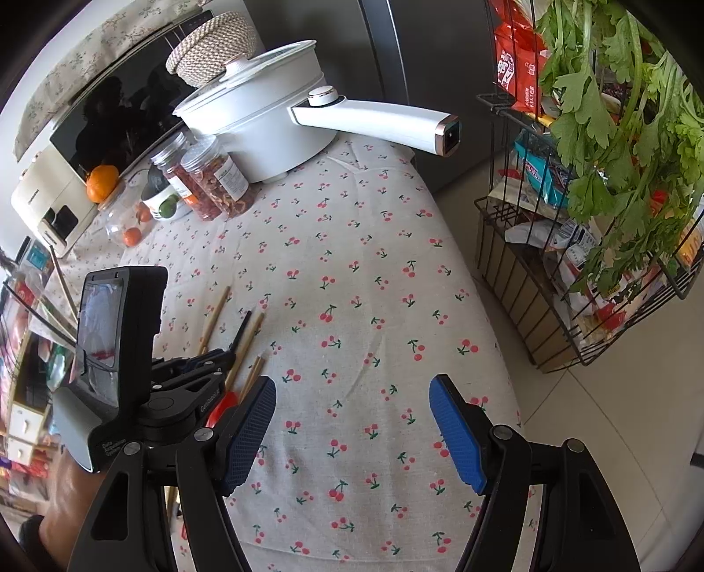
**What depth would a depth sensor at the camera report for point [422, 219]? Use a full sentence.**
The estimated depth of point [422, 219] from the camera is 26.7 centimetres.

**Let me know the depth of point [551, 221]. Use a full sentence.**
The scene depth at point [551, 221] is 26.0 centimetres.

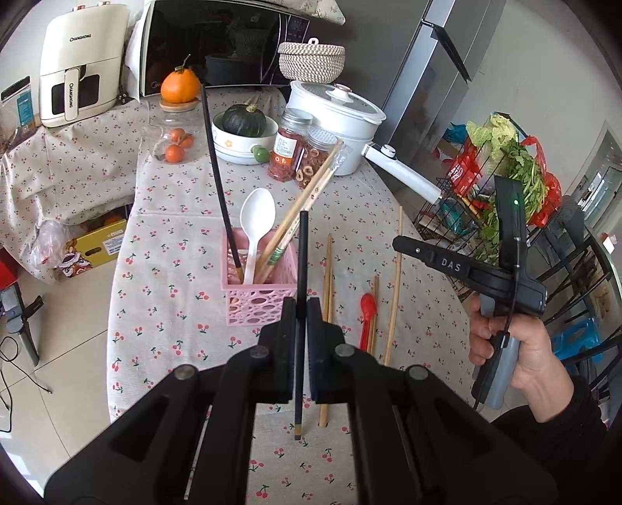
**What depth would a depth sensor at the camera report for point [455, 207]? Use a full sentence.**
The estimated depth of point [455, 207] from the camera is 53.4 centimetres.

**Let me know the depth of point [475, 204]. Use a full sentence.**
The scene depth at point [475, 204] is 47.5 centimetres.

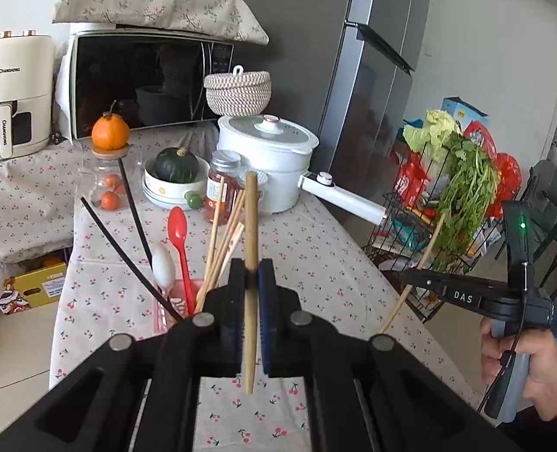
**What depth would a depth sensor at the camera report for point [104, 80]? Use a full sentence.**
The estimated depth of point [104, 80] from the camera is 42.5 centimetres.

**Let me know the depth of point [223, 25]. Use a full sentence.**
The scene depth at point [223, 25] is 53.7 centimetres.

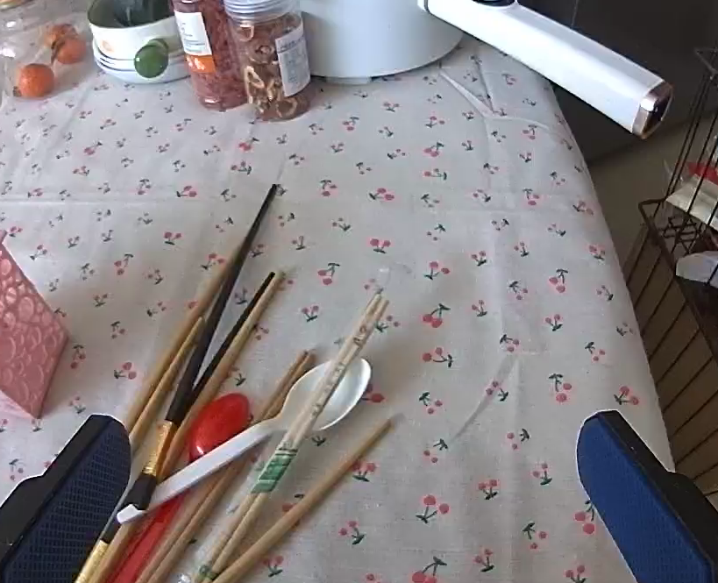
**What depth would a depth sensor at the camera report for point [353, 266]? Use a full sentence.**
The estimated depth of point [353, 266] from the camera is 35.2 centimetres.

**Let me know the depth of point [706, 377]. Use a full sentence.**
The scene depth at point [706, 377] is 42.5 centimetres.

